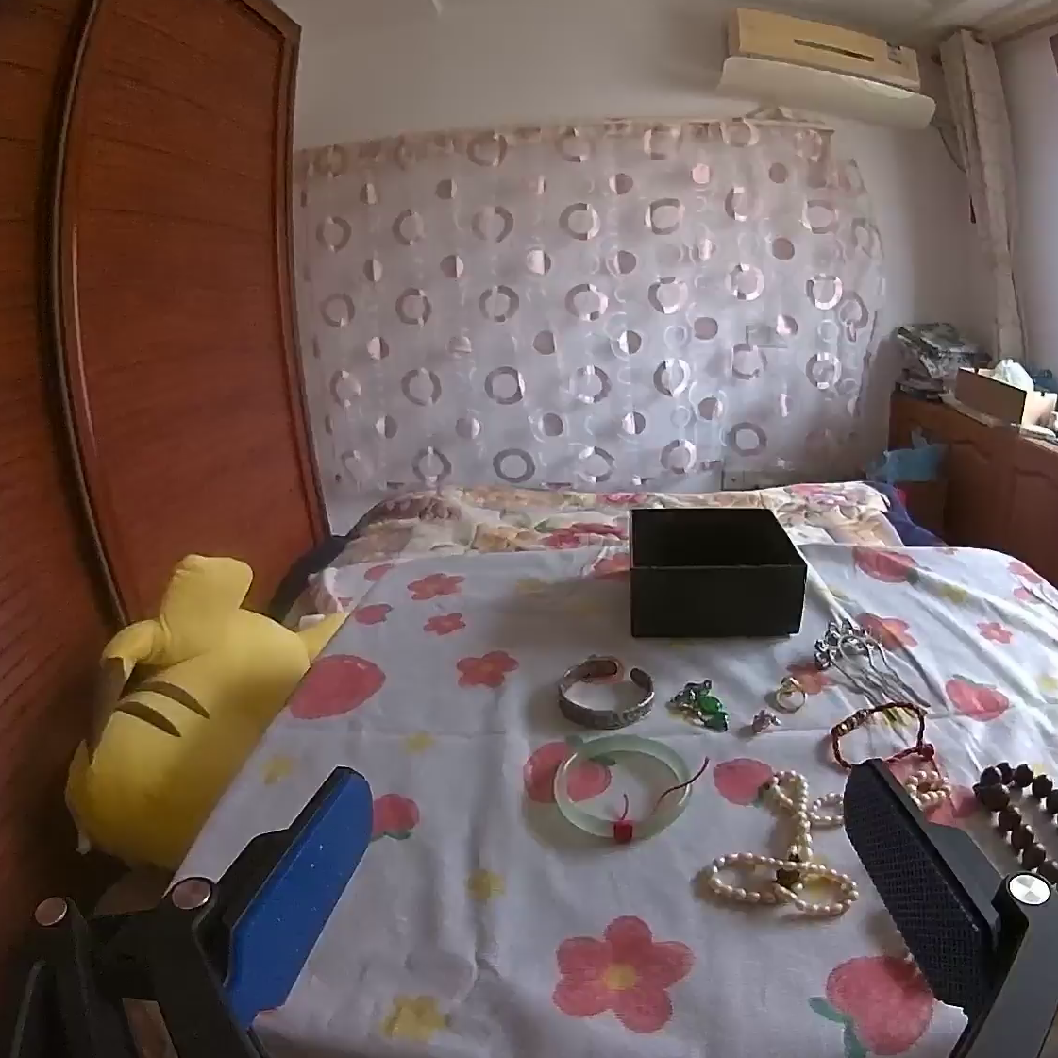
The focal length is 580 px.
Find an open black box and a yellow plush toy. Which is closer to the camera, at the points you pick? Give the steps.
Open black box: at (716, 573), depth ≈ 39.6 cm
Yellow plush toy: at (167, 719), depth ≈ 46.2 cm
Depths: 39.6 < 46.2
Closer: open black box
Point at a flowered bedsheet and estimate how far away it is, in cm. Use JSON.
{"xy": [516, 908], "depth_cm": 22.8}
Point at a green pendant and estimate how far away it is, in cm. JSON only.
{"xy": [702, 705], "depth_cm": 35.0}
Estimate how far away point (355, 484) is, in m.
2.187
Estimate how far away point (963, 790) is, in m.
0.269
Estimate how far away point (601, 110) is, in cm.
157.0
